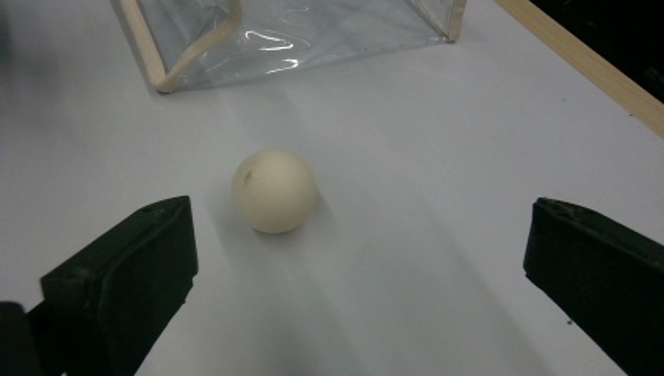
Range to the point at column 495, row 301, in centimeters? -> 16.9 centimeters
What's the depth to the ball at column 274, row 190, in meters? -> 0.143 meters
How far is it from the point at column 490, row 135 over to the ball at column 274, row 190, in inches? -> 6.6 inches
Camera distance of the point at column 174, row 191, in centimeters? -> 17.6 centimeters
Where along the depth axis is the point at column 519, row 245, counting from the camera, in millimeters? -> 190 millimeters
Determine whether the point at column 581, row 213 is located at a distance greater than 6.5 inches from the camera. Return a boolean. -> False
